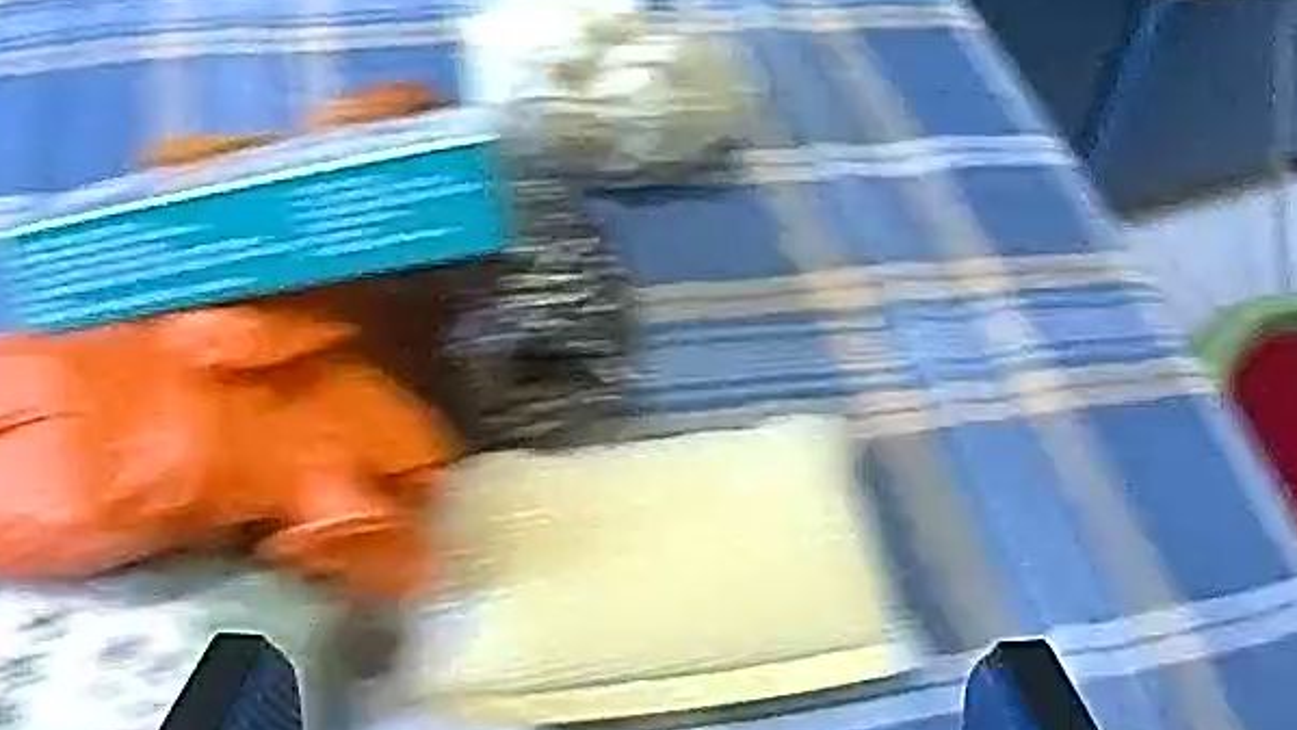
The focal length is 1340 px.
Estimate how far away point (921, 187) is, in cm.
34.9
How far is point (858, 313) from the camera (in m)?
0.31
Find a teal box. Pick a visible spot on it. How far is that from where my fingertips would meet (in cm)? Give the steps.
Where the fingertips would meet: at (641, 660), depth ≈ 13.1 cm
Teal box: at (377, 196), depth ≈ 21.4 cm
Ahead = object depth − fingertip depth = 21.4 − 13.1 = 8.3 cm
Right of the fingertips ≈ -4.3 cm
Down from the fingertips ≈ -5.4 cm
Straight-line distance = √(ahead² + right² + down²) = √(8.3² + (-4.3)² + (-5.4)²) = 10.8 cm
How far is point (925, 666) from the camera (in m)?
0.25
